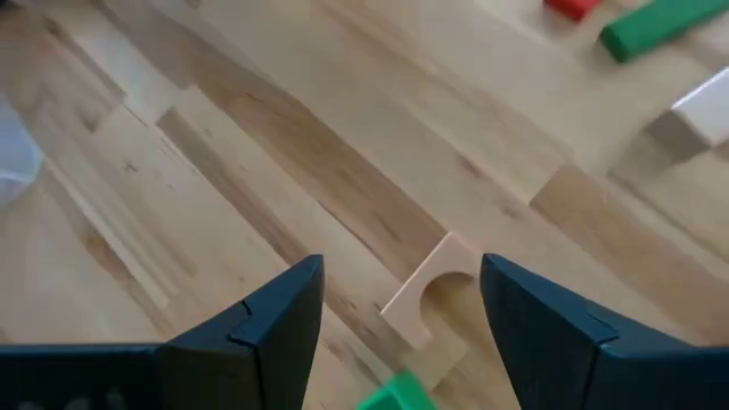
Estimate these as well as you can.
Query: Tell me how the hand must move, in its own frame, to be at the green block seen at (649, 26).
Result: right 0.157 m, up 0.079 m, forward 0.151 m
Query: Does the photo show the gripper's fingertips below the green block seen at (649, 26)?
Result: yes
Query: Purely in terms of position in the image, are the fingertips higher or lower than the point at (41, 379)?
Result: higher
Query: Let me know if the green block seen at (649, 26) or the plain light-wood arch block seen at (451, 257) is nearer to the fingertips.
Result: the plain light-wood arch block
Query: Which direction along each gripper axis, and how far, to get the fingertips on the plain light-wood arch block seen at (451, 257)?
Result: right 0.034 m, down 0.045 m, forward 0.089 m
